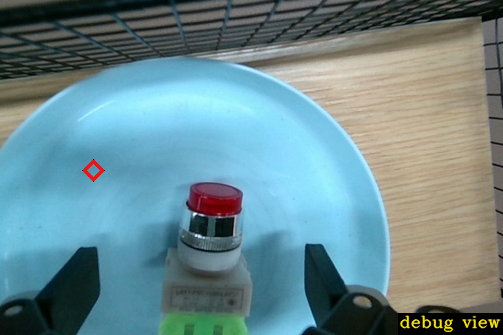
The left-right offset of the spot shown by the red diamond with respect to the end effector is 5.1 cm left.
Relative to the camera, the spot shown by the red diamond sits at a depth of 16.5 cm.
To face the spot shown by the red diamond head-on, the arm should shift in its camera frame up.
